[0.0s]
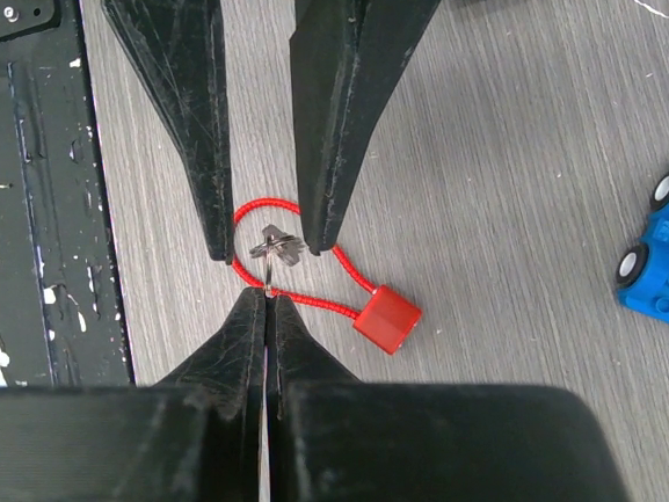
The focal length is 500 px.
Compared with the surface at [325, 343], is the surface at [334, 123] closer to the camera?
yes
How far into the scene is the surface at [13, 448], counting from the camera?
2.9cm
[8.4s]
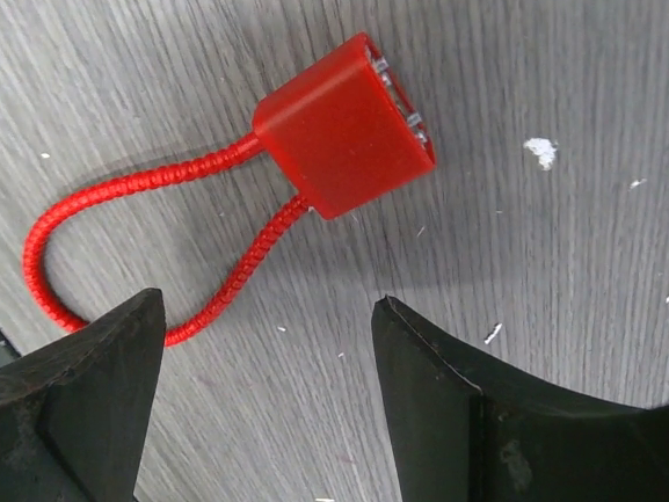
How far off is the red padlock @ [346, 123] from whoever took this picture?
11.1cm
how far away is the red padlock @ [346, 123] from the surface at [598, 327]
11.4cm
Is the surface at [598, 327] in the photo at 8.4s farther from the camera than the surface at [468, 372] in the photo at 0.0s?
no
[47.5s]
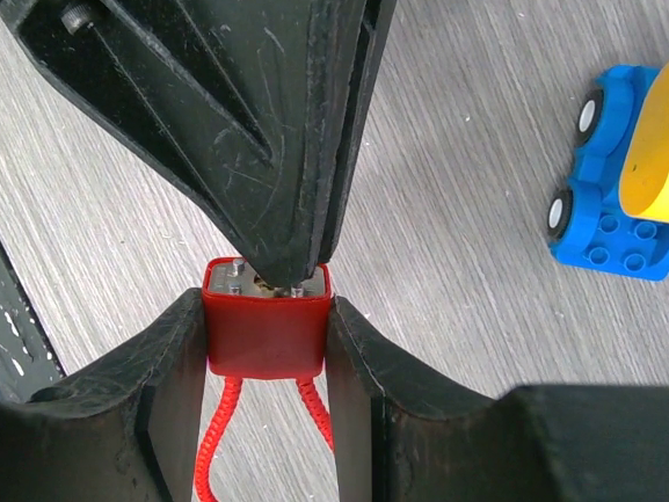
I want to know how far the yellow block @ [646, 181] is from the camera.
21.0cm
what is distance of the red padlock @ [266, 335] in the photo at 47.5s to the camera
13.2cm
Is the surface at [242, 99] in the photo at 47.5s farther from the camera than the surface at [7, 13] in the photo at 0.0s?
no
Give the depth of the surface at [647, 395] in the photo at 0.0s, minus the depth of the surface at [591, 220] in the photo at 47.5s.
7.3cm
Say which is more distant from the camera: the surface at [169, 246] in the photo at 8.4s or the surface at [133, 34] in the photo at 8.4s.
the surface at [169, 246] in the photo at 8.4s
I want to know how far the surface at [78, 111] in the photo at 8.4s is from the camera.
12.9cm
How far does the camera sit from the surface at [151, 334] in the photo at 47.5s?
10.4cm
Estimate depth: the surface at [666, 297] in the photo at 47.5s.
28.0cm
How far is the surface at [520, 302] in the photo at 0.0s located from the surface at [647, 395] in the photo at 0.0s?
8.9cm
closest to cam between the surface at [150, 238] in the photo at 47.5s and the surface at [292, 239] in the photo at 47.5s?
the surface at [292, 239] in the photo at 47.5s
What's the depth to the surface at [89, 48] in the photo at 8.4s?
11.9cm
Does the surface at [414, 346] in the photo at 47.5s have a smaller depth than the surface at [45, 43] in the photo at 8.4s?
no
